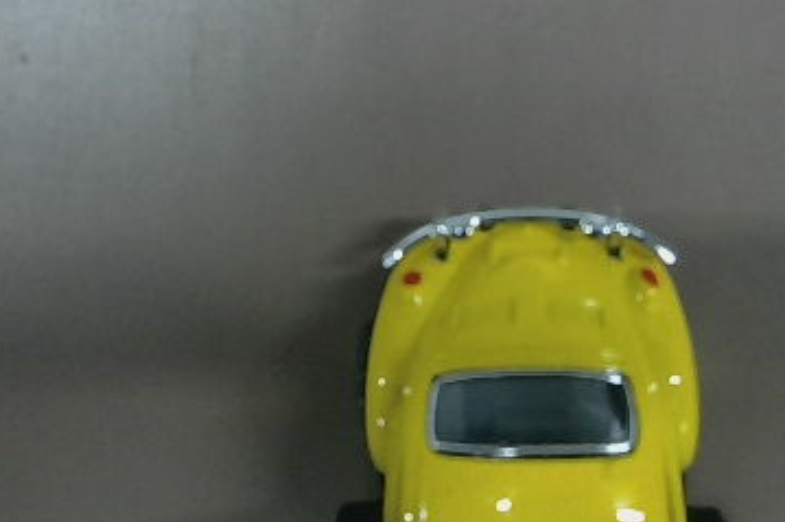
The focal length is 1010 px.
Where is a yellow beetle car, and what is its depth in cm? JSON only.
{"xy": [532, 387], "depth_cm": 13.3}
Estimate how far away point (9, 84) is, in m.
0.160
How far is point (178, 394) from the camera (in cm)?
16.4
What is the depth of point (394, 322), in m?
0.141
